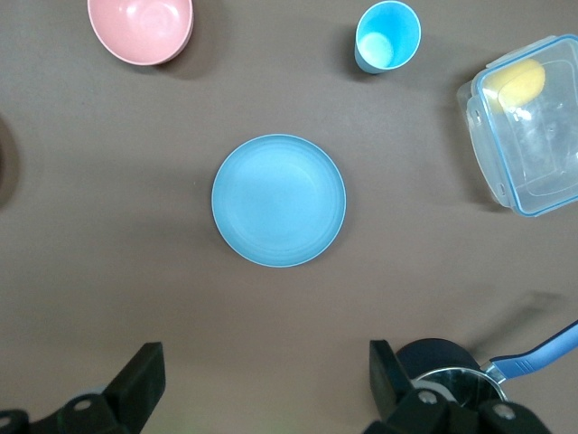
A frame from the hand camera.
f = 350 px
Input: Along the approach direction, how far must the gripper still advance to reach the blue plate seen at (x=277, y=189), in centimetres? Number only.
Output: 37.7
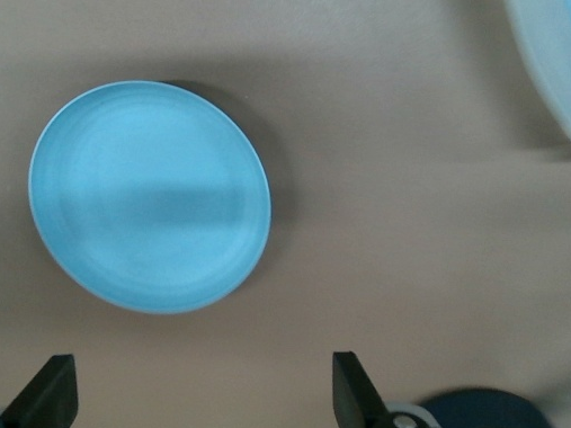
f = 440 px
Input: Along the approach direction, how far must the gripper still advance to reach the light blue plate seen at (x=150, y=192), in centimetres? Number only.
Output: 20.9
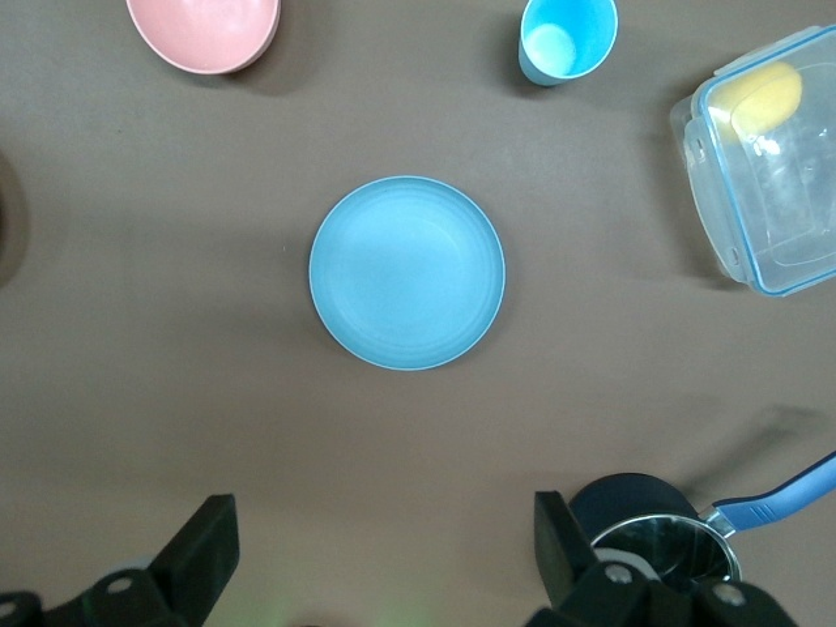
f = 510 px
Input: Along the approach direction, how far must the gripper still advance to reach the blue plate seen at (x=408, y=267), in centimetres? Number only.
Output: 37.5
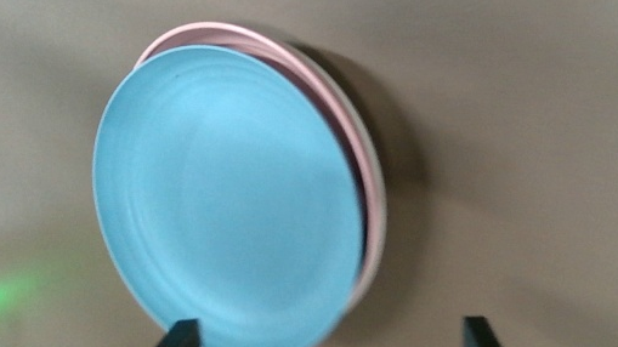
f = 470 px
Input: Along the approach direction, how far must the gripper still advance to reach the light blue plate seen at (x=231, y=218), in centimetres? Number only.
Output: 14.1
